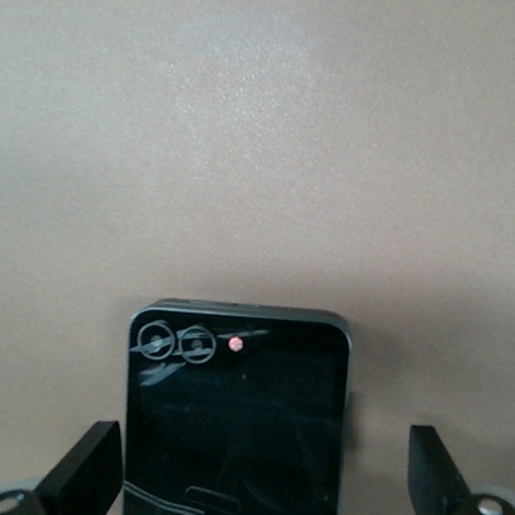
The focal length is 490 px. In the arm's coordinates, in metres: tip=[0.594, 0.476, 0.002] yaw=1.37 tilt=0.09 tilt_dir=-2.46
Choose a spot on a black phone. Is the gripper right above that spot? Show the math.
Black phone: at (238, 386)
Going straight down, the gripper lands at: (269, 437)
Error right in the image ≈ -0.008 m
Error up in the image ≈ 0.021 m
Image right, in the arm's axes = (cos(yaw), sin(yaw)) = (cos(1.37), sin(1.37)) = (0.199, 0.980)
Image up, in the arm's axes = (-sin(yaw), cos(yaw)) = (-0.980, 0.199)
Move = error right × image right + error up × image up = -0.008 × (0.199, 0.980) + 0.021 × (-0.980, 0.199) = (-0.022, -0.004) m
New position = tip + move = (0.594, 0.476) + (-0.022, -0.004) = (0.572, 0.472) m
Distance to move = √((-0.022)² + (-0.004)²) = 0.022 m
Lined up (within 0.02 m)? 0.022 ≥ 0.02, so no
